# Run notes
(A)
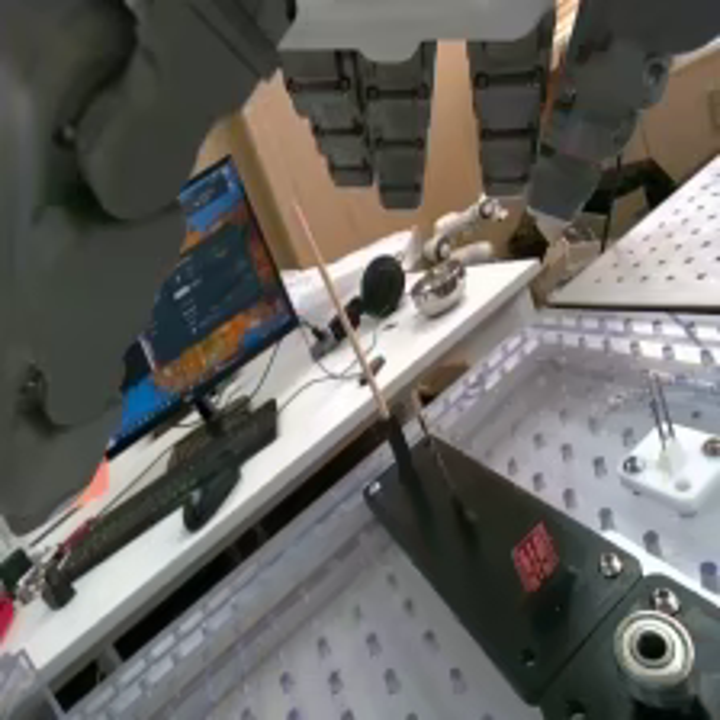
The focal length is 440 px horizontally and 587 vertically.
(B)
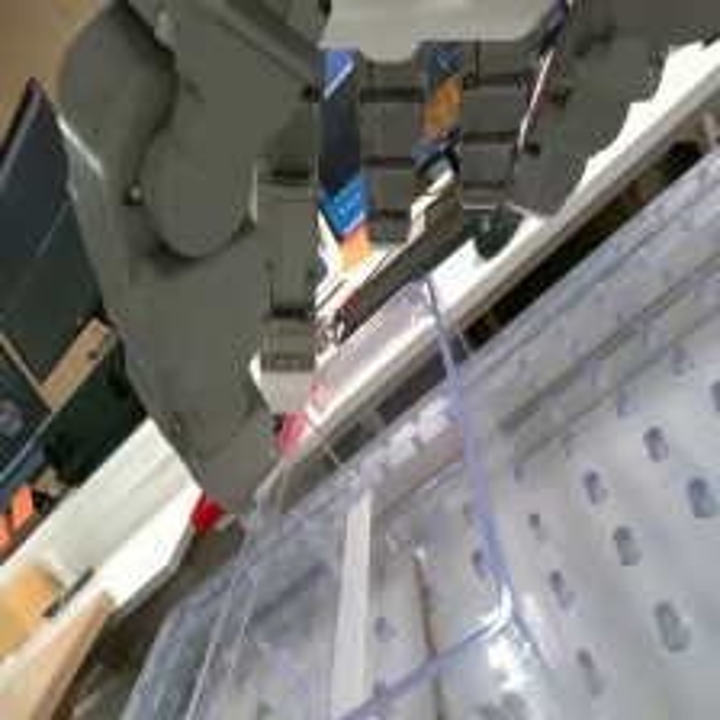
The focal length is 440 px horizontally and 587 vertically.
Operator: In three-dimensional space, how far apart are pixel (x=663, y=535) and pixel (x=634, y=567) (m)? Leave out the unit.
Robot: 0.012
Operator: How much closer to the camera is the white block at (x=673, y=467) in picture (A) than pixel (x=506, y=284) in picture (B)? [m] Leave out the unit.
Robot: 0.363
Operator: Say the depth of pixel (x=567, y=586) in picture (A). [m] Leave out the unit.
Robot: 0.194
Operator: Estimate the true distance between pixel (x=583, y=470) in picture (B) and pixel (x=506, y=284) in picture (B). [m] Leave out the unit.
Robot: 0.428
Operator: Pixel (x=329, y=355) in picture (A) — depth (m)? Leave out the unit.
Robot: 1.021
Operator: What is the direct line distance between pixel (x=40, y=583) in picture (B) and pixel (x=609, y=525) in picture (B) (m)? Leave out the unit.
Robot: 1.431
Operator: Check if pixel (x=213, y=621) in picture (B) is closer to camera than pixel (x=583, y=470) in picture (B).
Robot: No.
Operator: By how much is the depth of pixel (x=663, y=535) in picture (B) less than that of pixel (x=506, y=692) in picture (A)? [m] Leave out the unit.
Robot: 0.048
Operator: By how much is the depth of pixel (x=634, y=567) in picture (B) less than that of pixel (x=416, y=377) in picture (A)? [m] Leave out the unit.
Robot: 0.599
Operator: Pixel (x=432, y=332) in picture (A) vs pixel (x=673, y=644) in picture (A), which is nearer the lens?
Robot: pixel (x=673, y=644) in picture (A)
